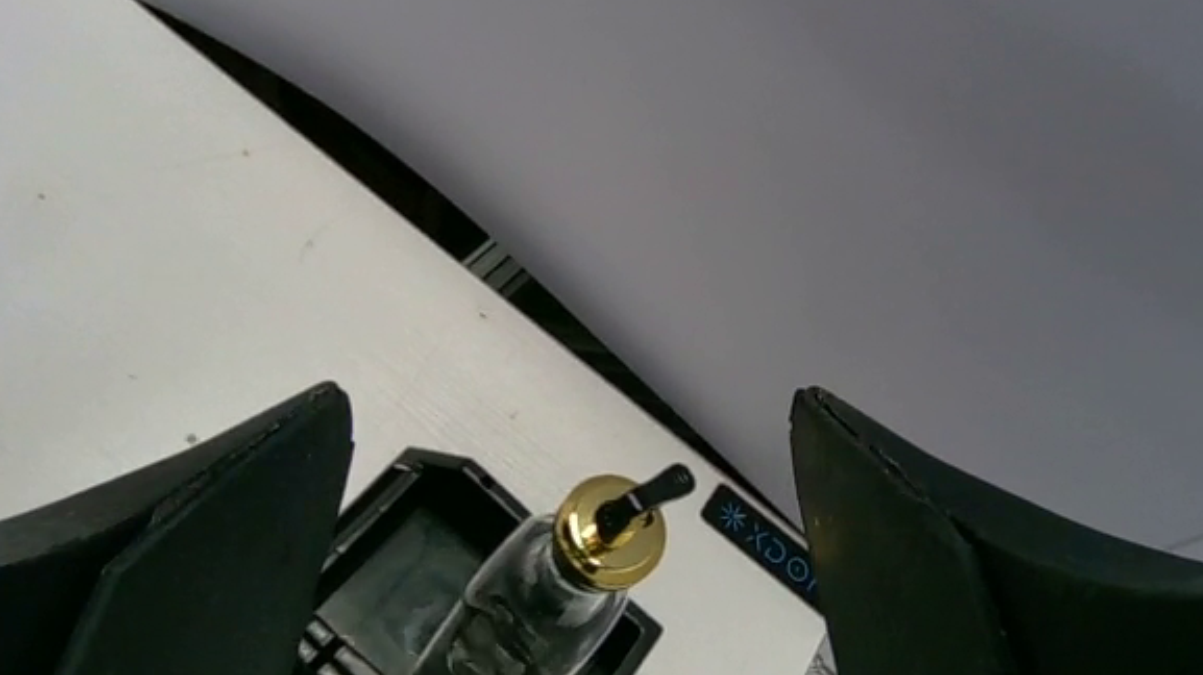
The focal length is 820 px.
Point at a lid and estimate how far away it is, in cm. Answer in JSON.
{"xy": [611, 523], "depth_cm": 24.6}
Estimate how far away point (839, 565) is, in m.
0.119
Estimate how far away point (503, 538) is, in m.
0.464
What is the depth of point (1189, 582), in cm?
6.2
